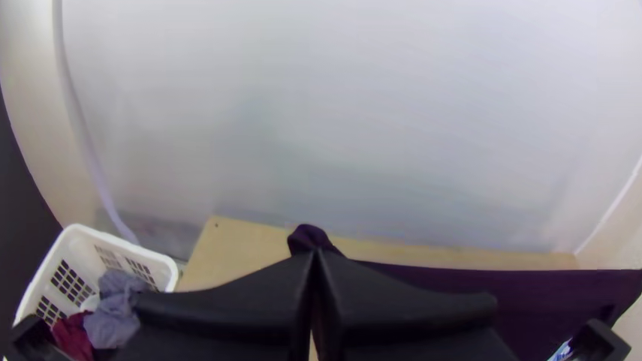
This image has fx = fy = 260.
Query: How far from the camera would you say the surface at (x=235, y=290) is?
Result: 5.2 centimeters
Query: I want to know how far the surface at (x=221, y=145) is from the camera.
Result: 51.1 centimeters
Query: Compute the depth of the surface at (x=408, y=89) in camera coordinates.
Result: 42.0 centimeters
Query: For the log: distance between the surface at (x=513, y=172) and the surface at (x=408, y=89)?
Result: 35.0 centimeters
Query: please estimate depth for the surface at (x=107, y=307)
Result: 44.0 centimeters
